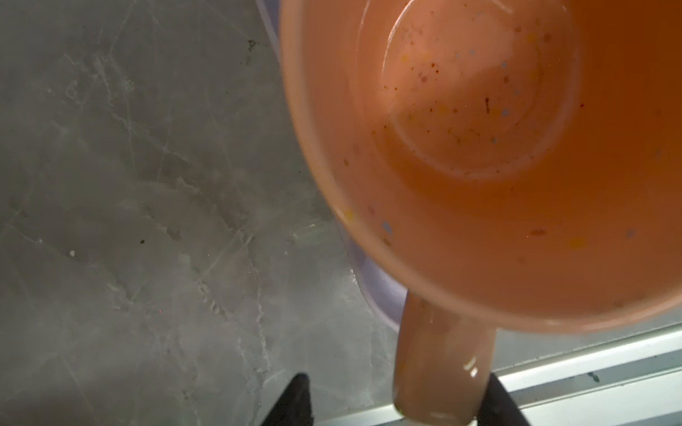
In the depth comparison of the point at (161,128) and the point at (419,371), the closer one is the point at (419,371).
The direct distance between the point at (161,128) and the point at (245,351) works out to 104 millimetres.
Looking through the camera, the point at (105,403) is about 226 millimetres away.
In camera coordinates, the point at (164,301) has a depth of 201 millimetres.
Measured point to point, the point at (419,371) and the point at (105,403) are 205 millimetres apart.
The camera sees the point at (484,23) at a depth of 122 millimetres.
